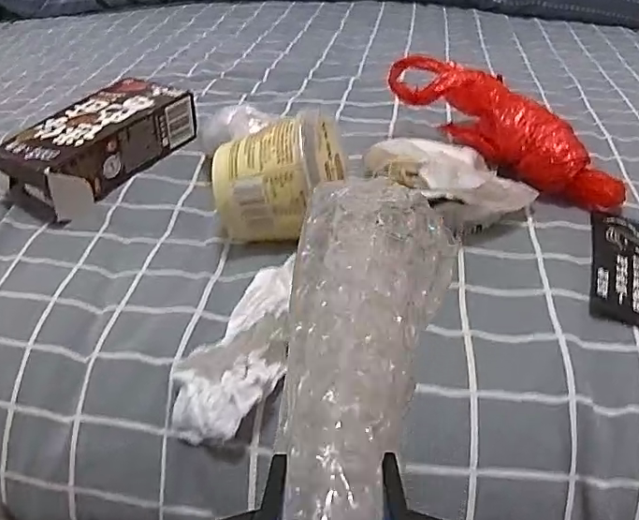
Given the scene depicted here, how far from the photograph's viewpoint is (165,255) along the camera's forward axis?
0.365 meters

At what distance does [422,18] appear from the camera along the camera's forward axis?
81.7 cm

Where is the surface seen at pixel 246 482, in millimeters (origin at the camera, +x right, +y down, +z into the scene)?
(-34, 100, 248)

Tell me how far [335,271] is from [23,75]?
806 millimetres

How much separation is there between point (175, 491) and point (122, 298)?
126 mm

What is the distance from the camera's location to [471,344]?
0.904 feet

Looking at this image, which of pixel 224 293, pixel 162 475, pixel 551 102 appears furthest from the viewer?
pixel 551 102

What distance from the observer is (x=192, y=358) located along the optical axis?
10.33 inches

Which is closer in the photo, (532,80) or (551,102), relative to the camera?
(551,102)

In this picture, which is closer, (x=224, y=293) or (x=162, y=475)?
(x=162, y=475)

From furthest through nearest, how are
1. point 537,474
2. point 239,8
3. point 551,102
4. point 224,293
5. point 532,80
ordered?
point 239,8 → point 532,80 → point 551,102 → point 224,293 → point 537,474

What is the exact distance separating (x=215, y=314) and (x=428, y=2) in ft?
2.522

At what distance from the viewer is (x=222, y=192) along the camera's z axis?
337mm

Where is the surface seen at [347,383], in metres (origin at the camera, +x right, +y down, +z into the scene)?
(0.006, 0.025, 0.114)

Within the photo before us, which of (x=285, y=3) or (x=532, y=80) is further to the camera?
(x=285, y=3)

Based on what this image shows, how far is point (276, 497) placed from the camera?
9.5cm

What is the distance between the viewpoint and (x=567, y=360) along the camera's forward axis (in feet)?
0.865

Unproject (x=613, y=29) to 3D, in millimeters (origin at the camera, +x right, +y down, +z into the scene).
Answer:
(476, -396, 815)

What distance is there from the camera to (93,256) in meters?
0.363

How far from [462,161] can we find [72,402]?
26.4 centimetres

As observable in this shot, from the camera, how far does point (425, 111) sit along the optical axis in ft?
1.687

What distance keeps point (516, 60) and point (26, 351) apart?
633 millimetres

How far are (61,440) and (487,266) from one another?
255mm
